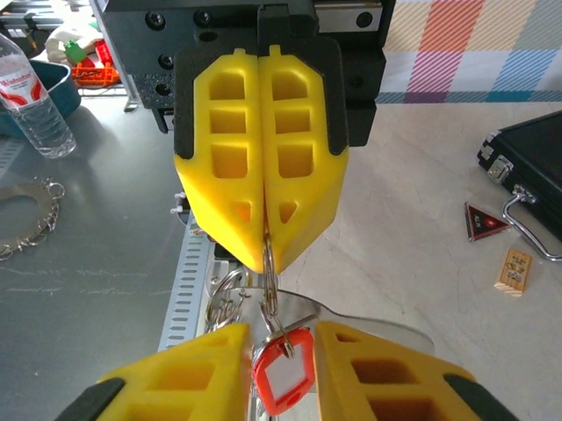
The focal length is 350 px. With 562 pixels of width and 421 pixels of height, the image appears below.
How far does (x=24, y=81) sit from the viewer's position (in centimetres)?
49.9

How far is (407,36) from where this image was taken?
63.0 cm

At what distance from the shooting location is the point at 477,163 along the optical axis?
1.856 feet

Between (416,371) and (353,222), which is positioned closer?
(416,371)

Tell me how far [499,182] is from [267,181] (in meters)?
0.548

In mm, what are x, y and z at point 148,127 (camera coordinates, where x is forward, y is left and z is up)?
(651, 242, 160)

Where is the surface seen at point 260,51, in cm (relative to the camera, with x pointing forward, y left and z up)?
(11.0, 0.5, 5.1)

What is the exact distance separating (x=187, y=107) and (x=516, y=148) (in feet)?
1.777

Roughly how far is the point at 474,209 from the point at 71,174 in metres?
0.640

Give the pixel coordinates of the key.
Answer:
[283,375]

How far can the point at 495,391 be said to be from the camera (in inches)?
14.06

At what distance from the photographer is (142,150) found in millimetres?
612

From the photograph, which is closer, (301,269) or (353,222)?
(301,269)

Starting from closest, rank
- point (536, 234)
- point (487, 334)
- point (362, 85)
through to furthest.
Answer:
point (362, 85) → point (487, 334) → point (536, 234)

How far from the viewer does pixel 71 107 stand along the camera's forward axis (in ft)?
2.176

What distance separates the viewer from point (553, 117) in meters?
0.532

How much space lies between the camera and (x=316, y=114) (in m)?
0.101

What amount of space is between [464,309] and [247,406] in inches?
16.44

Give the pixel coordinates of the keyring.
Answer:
(267, 294)
